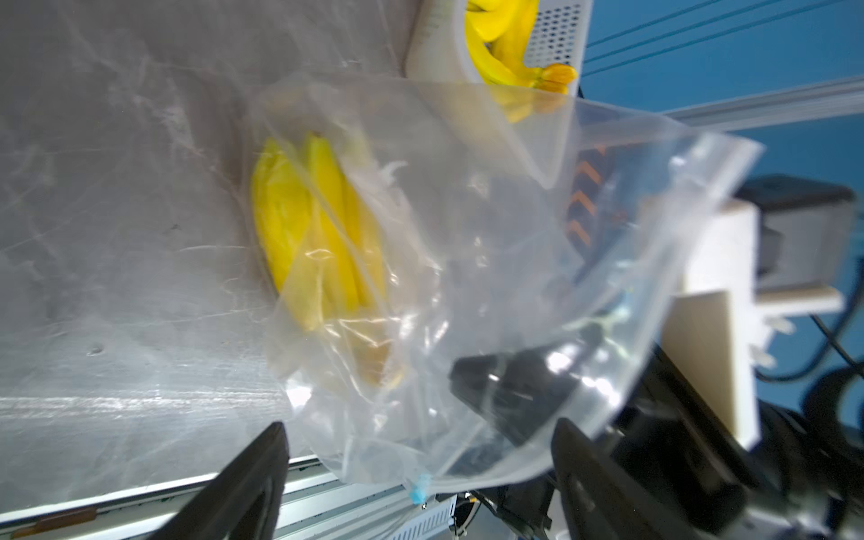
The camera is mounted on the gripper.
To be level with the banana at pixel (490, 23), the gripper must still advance 395 millimeters.
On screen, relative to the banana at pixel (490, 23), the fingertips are lower.
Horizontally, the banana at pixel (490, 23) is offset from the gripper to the right.
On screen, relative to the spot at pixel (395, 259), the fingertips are lower.
